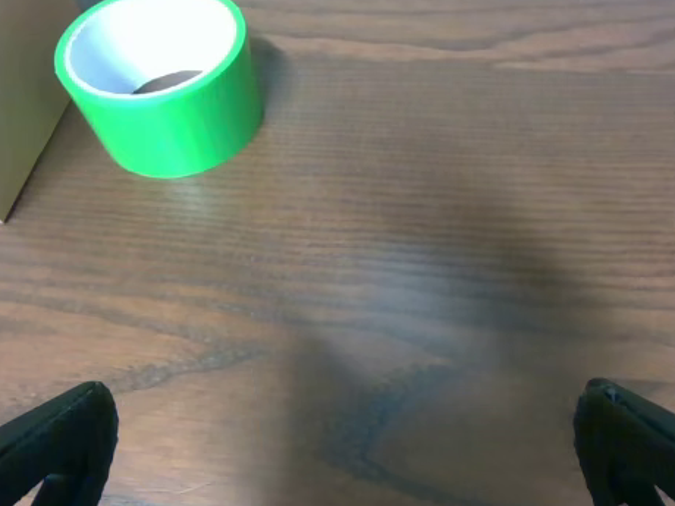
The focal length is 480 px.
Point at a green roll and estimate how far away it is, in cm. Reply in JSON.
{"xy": [163, 30], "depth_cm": 25.7}
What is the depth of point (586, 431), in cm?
9.2
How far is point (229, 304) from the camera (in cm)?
20.5
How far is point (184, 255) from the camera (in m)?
0.218
